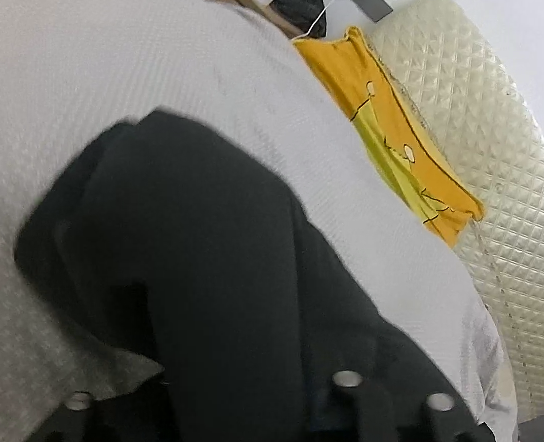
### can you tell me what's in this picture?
a bunched-up black cloth lies on a light grey fabric surface, with a yellow-orange cloth item and a cream quilted surface behind it.

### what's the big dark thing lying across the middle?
it looks like a crumpled piece of black fabric, maybe a garment.

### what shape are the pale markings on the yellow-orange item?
they look like small, roundish spots.

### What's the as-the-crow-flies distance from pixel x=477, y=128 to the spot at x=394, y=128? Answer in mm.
301 mm

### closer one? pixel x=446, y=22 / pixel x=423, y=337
Pixel x=423, y=337

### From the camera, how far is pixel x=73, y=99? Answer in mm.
147 mm

